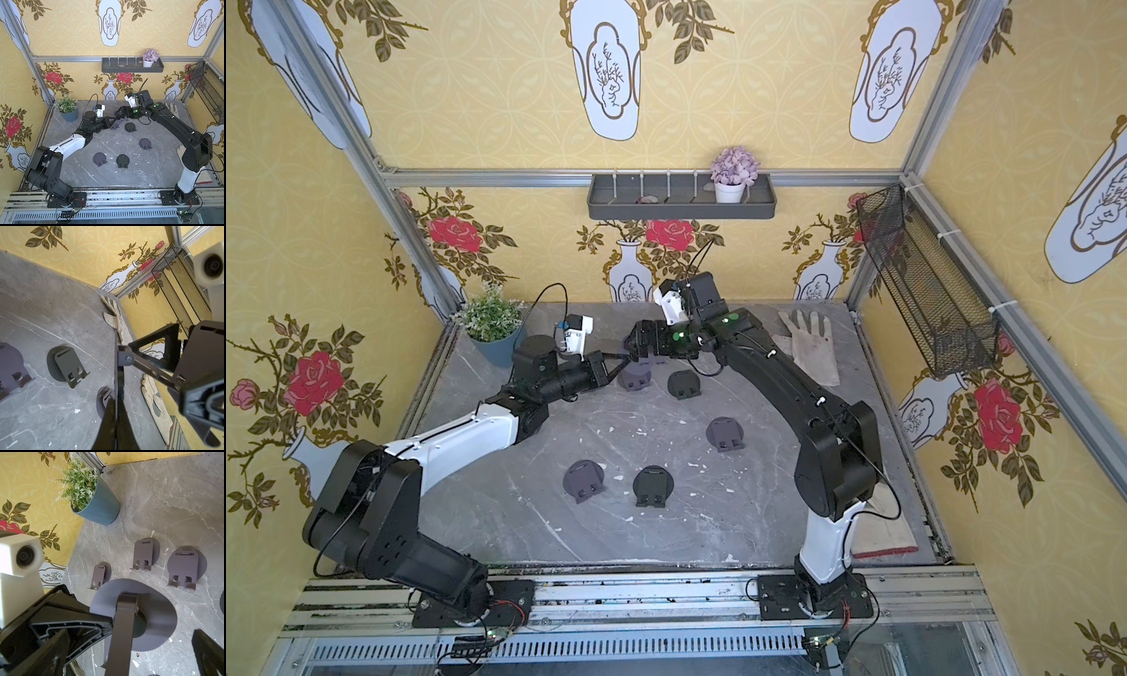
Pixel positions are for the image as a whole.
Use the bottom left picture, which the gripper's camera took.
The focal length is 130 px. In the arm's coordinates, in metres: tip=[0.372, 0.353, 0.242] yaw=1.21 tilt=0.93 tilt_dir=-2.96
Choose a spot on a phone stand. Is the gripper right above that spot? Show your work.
Phone stand: at (158, 606)
Spot straight below the gripper: (128, 636)
Gap right in the image ≈ 0.015 m
Gap up in the image ≈ 0.020 m
Image right, in the arm's axes = (cos(yaw), sin(yaw)) = (cos(1.21), sin(1.21)) = (0.353, 0.936)
Image up, in the arm's axes = (-sin(yaw), cos(yaw)) = (-0.936, 0.353)
Move = gap right × image right + gap up × image up = 0.015 × (0.353, 0.936) + 0.020 × (-0.936, 0.353) = (-0.013, 0.021) m
Target = tip + move = (0.372, 0.353) + (-0.013, 0.021) = (0.359, 0.374) m
Length of the move = √((-0.013)² + 0.021²) = 0.025 m
Lined up (within 0.02 m)? 0.025 ≥ 0.02, so no
